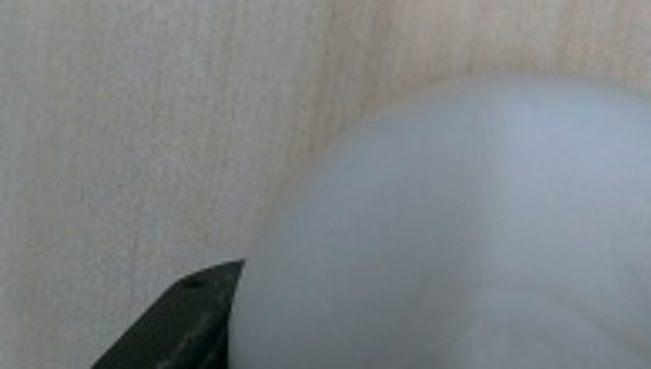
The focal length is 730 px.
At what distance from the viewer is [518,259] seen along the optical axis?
0.063 metres

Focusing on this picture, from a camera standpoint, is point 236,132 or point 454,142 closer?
point 454,142

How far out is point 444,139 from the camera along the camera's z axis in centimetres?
6.8

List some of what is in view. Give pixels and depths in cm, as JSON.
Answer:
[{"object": "smooth white ball", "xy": [525, 363], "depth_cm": 6.3}]

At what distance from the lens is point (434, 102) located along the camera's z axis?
0.072m

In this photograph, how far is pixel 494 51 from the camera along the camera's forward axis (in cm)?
10.2

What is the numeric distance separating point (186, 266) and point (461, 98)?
0.057 meters

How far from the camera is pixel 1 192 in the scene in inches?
4.56

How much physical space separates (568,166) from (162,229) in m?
0.066

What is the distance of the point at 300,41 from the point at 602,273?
0.059m

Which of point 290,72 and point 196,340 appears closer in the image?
point 196,340

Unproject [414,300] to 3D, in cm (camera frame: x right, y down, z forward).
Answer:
(0.8, 1.1, 6.6)

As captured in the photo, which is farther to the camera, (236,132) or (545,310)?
(236,132)

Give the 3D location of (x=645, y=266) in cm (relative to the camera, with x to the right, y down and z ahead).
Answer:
(2.9, 0.7, 6.2)

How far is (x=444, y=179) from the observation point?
6.7 centimetres

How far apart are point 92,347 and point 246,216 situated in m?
0.032

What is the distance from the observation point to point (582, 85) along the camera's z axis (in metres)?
0.072

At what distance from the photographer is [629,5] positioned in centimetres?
9.8
